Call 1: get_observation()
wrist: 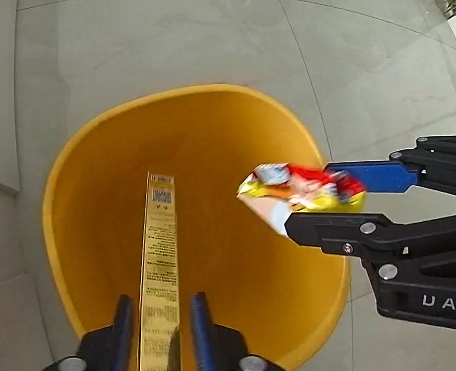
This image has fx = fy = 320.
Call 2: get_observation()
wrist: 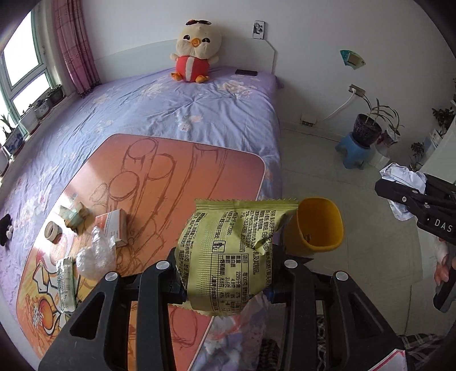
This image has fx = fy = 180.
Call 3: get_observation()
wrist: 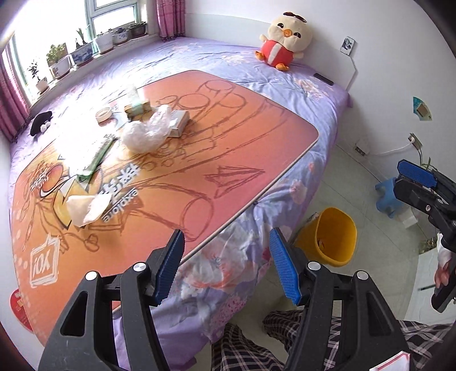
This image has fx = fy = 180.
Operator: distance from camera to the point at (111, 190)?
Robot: 17.9cm
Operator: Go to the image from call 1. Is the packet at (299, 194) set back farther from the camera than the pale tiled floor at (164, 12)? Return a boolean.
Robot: false
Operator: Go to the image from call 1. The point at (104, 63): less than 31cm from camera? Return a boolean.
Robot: false
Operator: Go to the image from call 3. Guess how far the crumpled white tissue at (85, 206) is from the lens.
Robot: 15.6cm
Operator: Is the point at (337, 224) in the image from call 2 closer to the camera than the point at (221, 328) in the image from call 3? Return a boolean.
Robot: false
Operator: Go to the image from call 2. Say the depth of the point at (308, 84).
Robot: 110.7cm
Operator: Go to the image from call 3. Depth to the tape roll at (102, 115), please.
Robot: 26.3cm
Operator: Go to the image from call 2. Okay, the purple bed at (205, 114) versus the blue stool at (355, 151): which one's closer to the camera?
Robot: the purple bed
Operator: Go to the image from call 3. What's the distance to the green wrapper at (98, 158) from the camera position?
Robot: 19.8cm
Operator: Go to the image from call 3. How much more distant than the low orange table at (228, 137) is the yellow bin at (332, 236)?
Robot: 46.5cm
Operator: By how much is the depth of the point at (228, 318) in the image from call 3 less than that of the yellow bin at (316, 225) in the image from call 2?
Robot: 43.1cm
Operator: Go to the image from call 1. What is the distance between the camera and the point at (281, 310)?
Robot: 28.0cm
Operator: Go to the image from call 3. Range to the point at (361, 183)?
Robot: 117.4cm
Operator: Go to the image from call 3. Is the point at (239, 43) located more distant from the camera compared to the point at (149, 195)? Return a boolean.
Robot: true
